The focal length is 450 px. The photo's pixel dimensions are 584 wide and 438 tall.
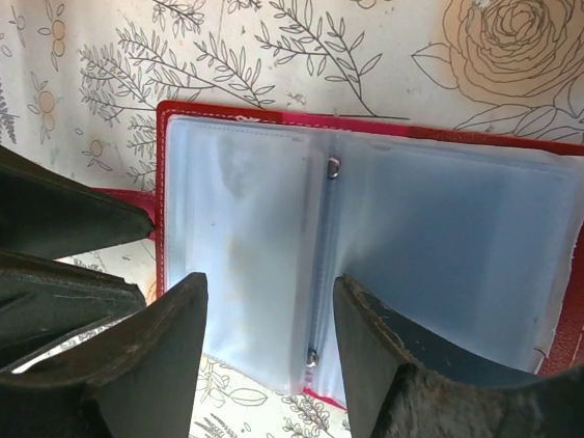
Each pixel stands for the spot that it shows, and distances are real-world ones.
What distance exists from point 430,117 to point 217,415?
0.159 m

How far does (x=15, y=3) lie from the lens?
0.221 metres

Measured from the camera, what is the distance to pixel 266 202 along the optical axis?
0.511 feet

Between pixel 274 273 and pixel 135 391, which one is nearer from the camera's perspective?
pixel 135 391

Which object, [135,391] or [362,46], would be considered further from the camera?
[362,46]

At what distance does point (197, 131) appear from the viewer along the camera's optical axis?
16.5cm

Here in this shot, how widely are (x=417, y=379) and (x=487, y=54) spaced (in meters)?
0.095

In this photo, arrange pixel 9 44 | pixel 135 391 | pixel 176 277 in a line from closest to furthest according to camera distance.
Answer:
1. pixel 135 391
2. pixel 176 277
3. pixel 9 44

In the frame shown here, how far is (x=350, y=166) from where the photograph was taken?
0.463 ft

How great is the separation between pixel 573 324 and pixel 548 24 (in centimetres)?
7.9

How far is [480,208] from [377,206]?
3.0 centimetres

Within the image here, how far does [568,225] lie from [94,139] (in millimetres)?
193

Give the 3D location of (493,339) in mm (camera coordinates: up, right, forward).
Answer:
(-34, 57, 128)

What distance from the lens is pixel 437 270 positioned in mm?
132

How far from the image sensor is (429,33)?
12.9 centimetres

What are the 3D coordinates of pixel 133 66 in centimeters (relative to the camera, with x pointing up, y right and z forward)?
(6.5, -6.8, 18.9)

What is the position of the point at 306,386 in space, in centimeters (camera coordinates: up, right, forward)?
(-6.5, 0.5, 17.2)

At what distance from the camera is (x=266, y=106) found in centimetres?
16.0

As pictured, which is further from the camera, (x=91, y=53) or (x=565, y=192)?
(x=91, y=53)

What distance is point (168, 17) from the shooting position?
174 mm

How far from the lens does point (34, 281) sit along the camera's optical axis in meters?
0.139

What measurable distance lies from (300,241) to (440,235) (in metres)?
0.045

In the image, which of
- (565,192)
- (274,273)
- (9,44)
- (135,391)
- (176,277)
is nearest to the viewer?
(135,391)
